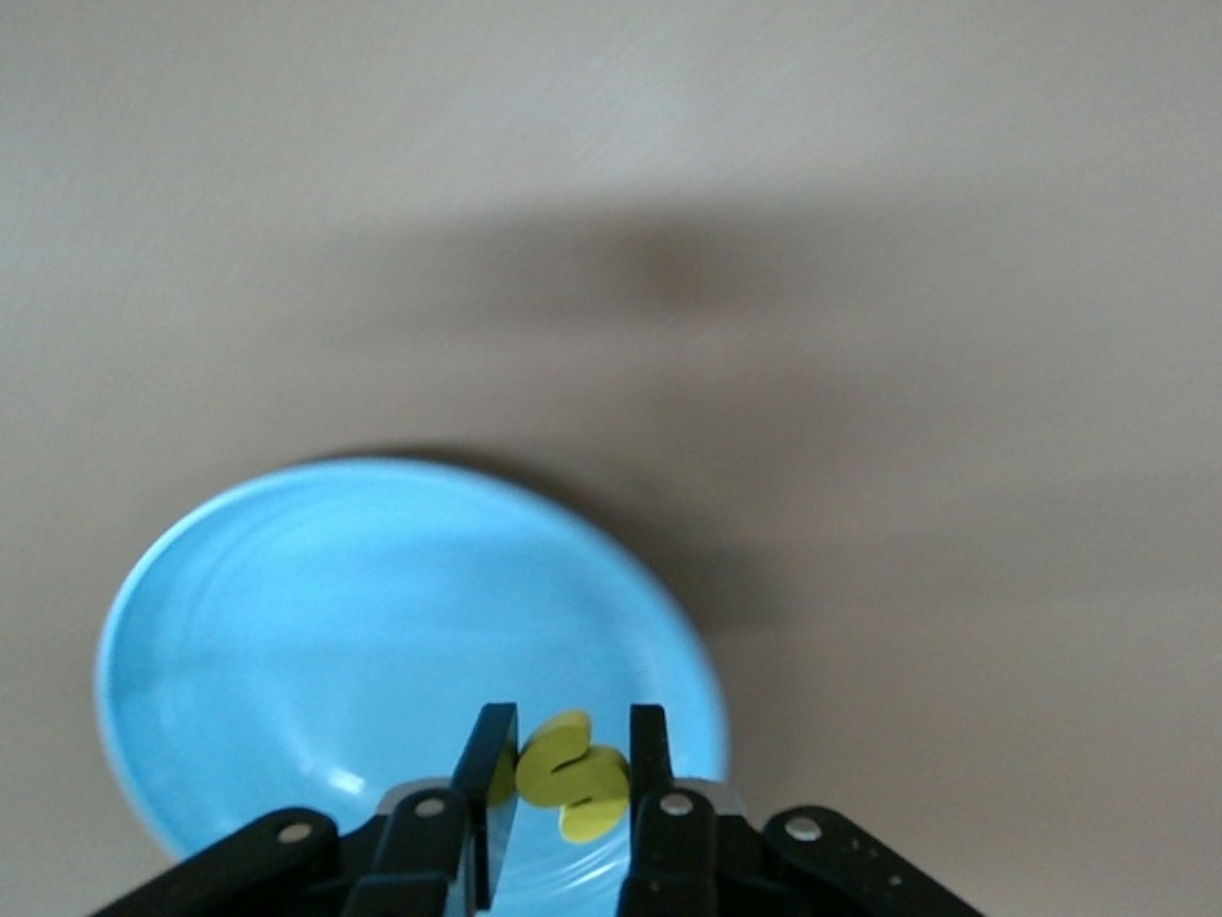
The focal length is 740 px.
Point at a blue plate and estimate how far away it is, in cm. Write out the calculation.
Location: (308, 648)
Opposite edges: (95, 681), (668, 599)
Size in pixels = √((668 - 95)² + (681 - 599)²) = 579 px
Real size ≈ 17.7 cm
Distance = focal length · real size / size in pixels = 740 · 17.7 / 579 = 22.6 cm
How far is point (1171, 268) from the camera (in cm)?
19.6
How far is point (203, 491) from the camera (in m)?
0.232
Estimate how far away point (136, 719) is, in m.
0.237
